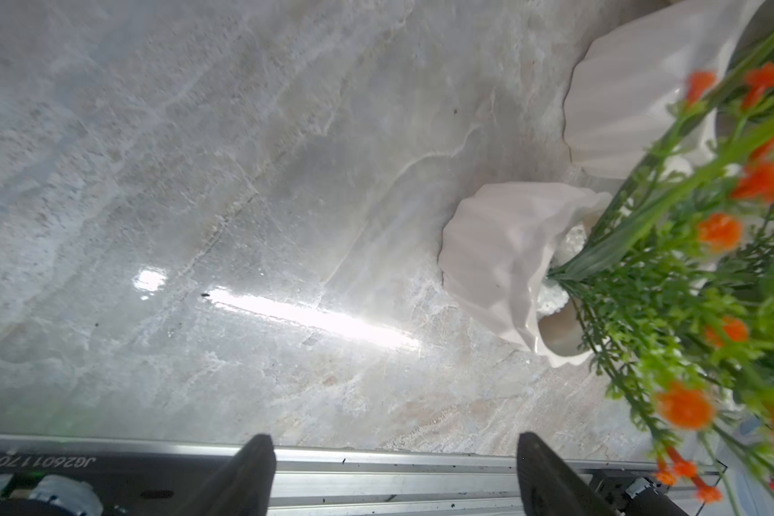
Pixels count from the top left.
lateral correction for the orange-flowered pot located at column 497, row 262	Right.
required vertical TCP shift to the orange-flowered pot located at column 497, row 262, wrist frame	Up 25 mm.
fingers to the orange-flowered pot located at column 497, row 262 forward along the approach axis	75 mm.
